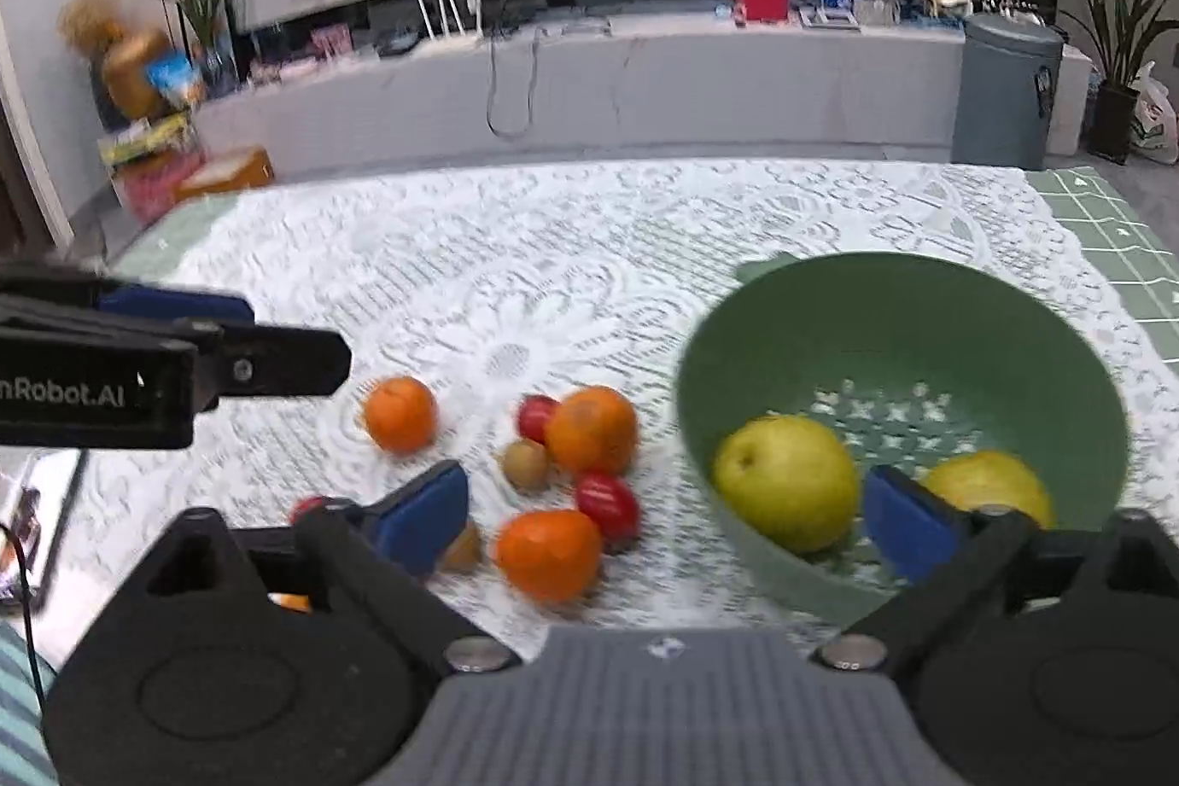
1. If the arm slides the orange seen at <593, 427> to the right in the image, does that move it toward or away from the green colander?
Toward.
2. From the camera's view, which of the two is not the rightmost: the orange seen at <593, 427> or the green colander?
The orange.
